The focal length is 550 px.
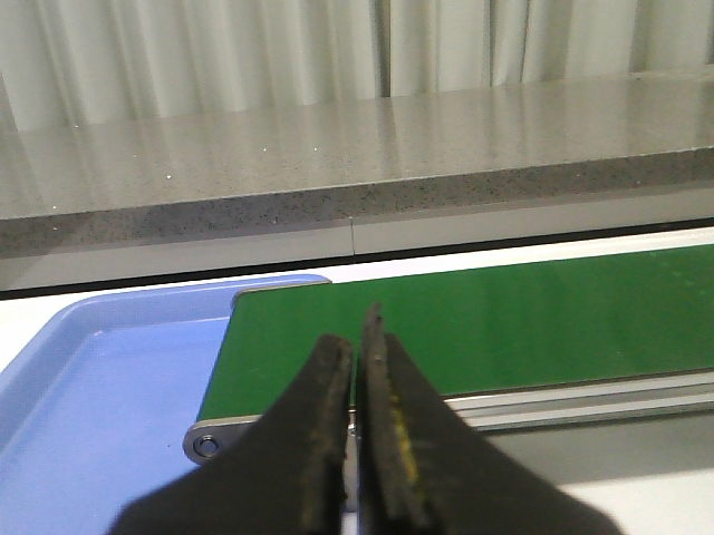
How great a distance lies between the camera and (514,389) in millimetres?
304

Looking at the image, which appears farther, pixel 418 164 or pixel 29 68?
pixel 29 68

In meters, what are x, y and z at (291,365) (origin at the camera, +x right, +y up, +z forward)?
(-0.042, -0.077, 0.346)

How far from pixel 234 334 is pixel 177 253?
10.80 inches

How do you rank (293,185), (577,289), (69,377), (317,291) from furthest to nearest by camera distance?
(293,185)
(69,377)
(317,291)
(577,289)

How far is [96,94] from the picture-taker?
3.697 ft

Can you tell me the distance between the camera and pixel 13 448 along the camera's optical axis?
1.284ft

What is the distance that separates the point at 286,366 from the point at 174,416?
123mm

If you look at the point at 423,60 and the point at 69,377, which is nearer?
the point at 69,377

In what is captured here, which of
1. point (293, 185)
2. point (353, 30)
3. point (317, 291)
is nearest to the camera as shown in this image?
point (317, 291)

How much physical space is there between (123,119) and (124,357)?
31.57 inches

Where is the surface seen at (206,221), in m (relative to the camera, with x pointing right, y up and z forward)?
(-0.168, 0.024, 0.609)

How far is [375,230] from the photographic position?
0.63 m

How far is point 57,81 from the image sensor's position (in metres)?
1.11

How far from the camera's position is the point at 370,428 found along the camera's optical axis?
0.09 m

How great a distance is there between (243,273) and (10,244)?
0.25 m

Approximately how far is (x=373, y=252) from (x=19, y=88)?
2.970ft

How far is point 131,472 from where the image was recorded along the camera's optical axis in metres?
0.36

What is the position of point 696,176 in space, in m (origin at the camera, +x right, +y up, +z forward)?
(0.373, 0.073, 0.608)

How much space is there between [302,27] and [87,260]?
0.65m

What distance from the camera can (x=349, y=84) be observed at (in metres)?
1.12

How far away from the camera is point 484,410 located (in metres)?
0.30

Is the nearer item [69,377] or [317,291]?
[317,291]
